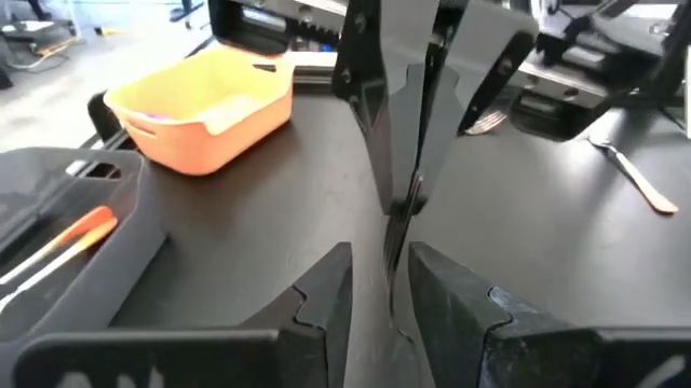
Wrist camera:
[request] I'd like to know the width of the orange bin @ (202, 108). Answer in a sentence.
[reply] It's about 8.0 in across.
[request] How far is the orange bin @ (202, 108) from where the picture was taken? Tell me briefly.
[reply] Depth: 19.7 in.
